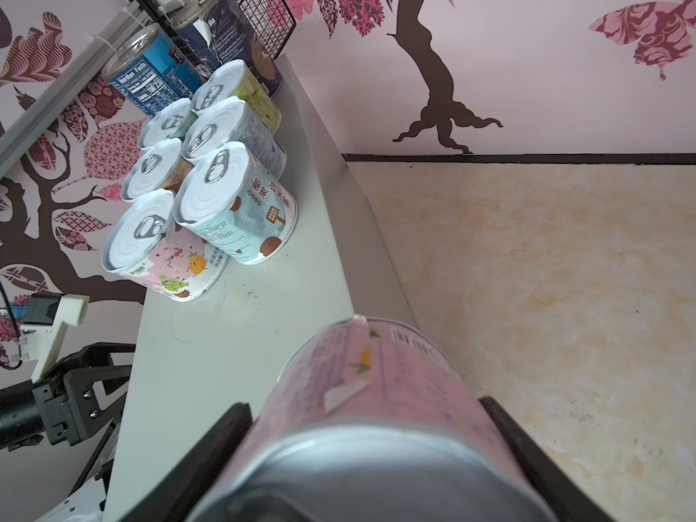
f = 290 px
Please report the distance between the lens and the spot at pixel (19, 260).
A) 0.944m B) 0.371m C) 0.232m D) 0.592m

D

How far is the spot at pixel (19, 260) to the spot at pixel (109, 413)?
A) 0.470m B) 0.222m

A

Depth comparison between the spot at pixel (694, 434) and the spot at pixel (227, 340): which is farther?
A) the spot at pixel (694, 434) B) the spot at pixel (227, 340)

A

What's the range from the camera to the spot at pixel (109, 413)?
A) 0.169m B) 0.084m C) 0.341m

C

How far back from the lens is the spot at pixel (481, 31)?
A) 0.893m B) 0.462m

B

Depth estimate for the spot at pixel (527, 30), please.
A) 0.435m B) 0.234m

A

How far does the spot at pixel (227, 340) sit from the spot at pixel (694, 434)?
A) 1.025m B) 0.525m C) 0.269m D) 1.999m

B

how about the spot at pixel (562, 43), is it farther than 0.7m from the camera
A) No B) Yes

A

